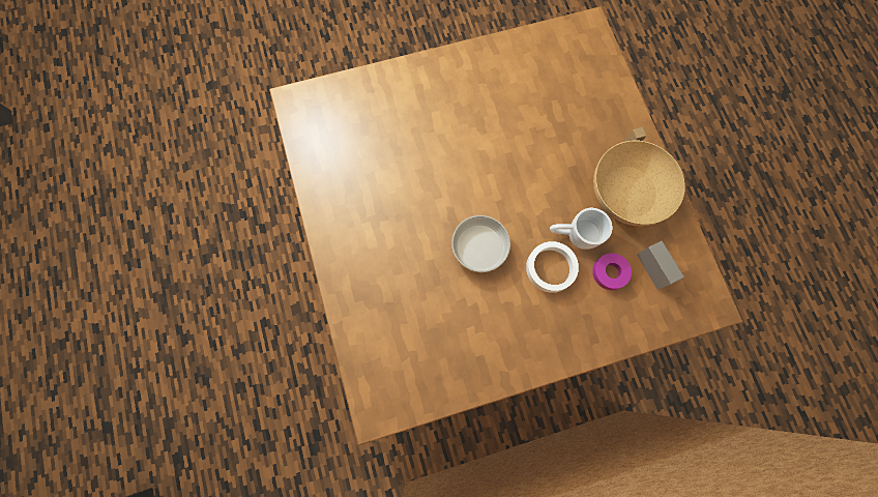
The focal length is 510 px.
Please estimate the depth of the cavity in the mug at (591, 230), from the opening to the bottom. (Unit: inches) Approx. 2.0 inches
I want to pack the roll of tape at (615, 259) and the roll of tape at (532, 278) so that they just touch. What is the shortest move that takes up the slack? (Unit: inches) Approx. 1.4 inches
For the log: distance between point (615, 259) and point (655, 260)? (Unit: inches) Approx. 2.9 inches
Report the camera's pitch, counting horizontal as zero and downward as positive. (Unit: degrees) Approx. 75 degrees
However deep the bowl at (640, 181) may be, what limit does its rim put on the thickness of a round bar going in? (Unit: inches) Approx. 6.8 inches
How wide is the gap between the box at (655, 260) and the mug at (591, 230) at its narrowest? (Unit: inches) Approx. 2.9 inches
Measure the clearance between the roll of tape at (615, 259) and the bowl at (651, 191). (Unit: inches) Approx. 2.4 inches
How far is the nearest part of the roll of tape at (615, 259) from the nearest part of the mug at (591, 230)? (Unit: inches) Approx. 0.9 inches
